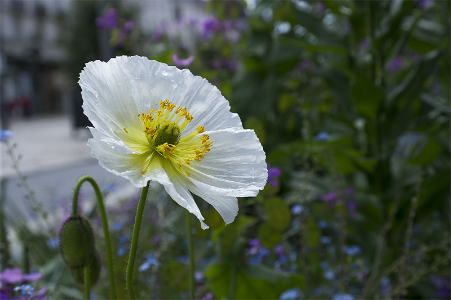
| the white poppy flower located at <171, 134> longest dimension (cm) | 8.0 |
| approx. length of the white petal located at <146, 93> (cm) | 6.2 |
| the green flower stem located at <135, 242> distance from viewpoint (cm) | 18.8 |
